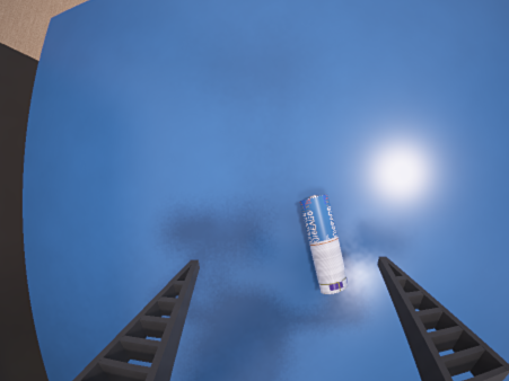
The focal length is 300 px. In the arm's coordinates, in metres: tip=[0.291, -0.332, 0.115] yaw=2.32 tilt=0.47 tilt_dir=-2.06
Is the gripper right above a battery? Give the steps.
Battery: pixel (324, 244)
Going straight down, the gripper lands at: (298, 246)
Offset right in the picture ≈ 0.020 m
Offset up in the picture ≈ 0.005 m
Picture right, in the arm's axes = (cos(yaw), sin(yaw)) = (cos(2.32), sin(2.32)) = (-0.681, 0.732)
Picture up, in the arm's axes = (-sin(yaw), cos(yaw)) = (-0.732, -0.681)
Move = offset right × picture right + offset up × picture up = 0.020 × (-0.681, 0.732) + 0.005 × (-0.732, -0.681) = (-0.017, 0.011) m
Target = tip + move = (0.291, -0.332) + (-0.017, 0.011) = (0.274, -0.321) m
Distance to move = √((-0.017)² + 0.011²) = 0.02025 m
Lined up (within 0.02 m)? 0.02025 ≥ 0.02, so no
